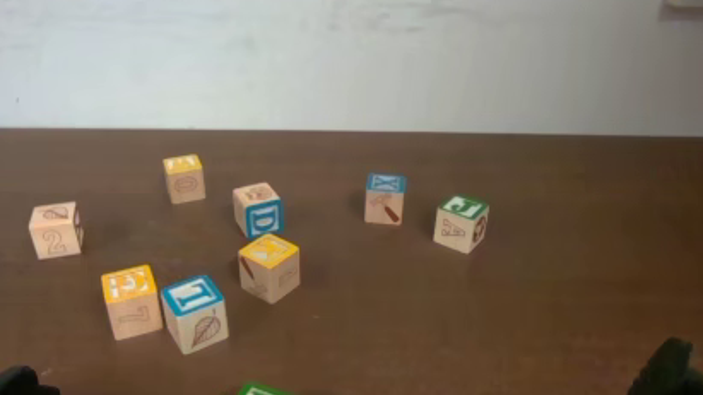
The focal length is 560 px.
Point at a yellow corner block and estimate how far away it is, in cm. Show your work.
Pixel: (125, 284)
Edge pixels: (102, 290), (152, 278)
Size in the image = sqrt((152 - 102)^2 + (290 - 278)^2) = 51 px
True size ≈ 3.0 cm
Distance = focal length * true size / size in the image = 560 * 3.0 / 51 = 32.9 cm
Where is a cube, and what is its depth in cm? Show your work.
Pixel: (194, 303)
Edge pixels: (183, 280), (208, 346)
Size in the image = sqrt((208 - 183)^2 + (346 - 280)^2) = 71 px
True size ≈ 4.2 cm
Distance = focal length * true size / size in the image = 560 * 4.2 / 71 = 33.1 cm
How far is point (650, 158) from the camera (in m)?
0.57
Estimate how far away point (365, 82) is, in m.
0.60
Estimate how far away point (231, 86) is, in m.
0.60
